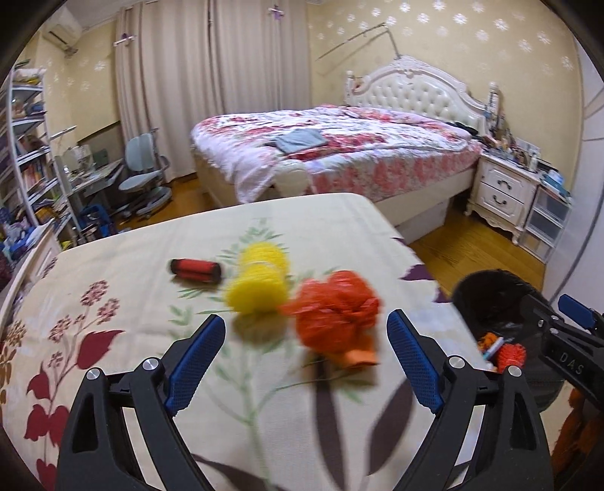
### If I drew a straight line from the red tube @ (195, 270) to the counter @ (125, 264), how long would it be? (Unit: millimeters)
around 165 millimetres

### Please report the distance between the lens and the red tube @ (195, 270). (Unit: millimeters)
around 229 millimetres

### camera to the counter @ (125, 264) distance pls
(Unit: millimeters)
around 278 millimetres

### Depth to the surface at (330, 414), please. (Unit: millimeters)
around 133 millimetres

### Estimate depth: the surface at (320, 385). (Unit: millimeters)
around 152 millimetres

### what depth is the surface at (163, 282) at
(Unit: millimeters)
around 244 millimetres

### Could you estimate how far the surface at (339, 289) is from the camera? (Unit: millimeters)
around 157 millimetres

